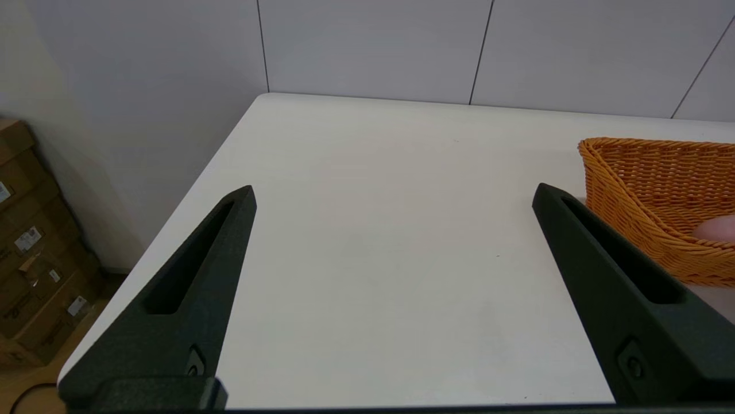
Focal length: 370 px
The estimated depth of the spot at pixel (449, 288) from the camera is thirty-seven centimetres.
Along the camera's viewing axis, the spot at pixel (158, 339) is seven centimetres out.
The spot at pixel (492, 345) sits thirty-three centimetres from the camera.
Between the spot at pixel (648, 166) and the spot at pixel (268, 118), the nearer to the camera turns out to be the spot at pixel (648, 166).
